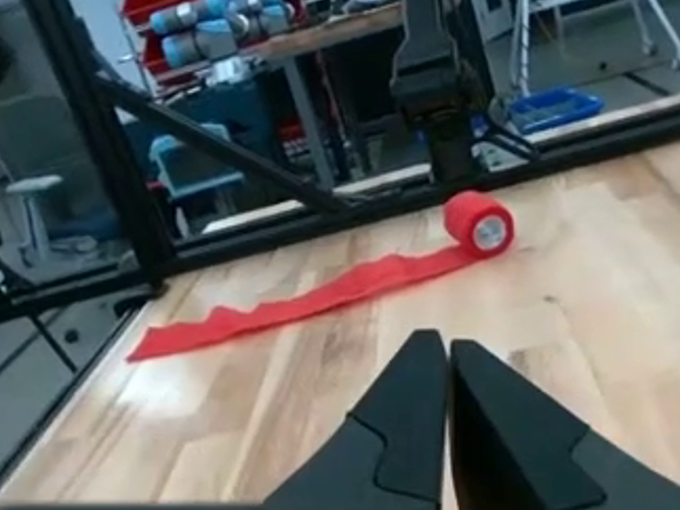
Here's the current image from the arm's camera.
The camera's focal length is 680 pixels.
What depth would a depth sensor at the camera report for the spot at (371, 49)? ~3.54m
Based on this photo, what's the distance between the spot at (266, 418) and the spot at (529, 121)? ~1.91m
How far is the spot at (272, 123) from me, looking through this camera? ~2.52m
How far from the camera would you say the spot at (276, 51) is? ~2.48m
How far is the spot at (215, 420) from where the picture was taken? ~0.48m
Distance from the spot at (371, 49) to the spot at (272, 123)? ~1.25m
The spot at (3, 471) from the spot at (276, 51), distance? ~2.17m
